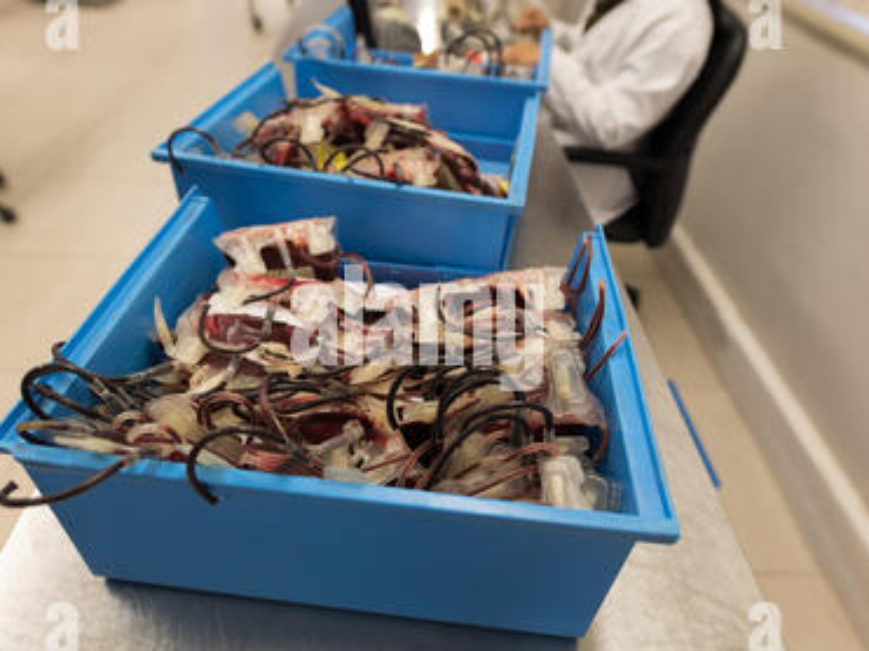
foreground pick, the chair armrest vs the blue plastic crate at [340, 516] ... The blue plastic crate.
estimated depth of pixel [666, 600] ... 47.3 centimeters.
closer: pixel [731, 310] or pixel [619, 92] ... Pixel [619, 92].
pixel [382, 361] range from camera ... 49.4 centimeters.
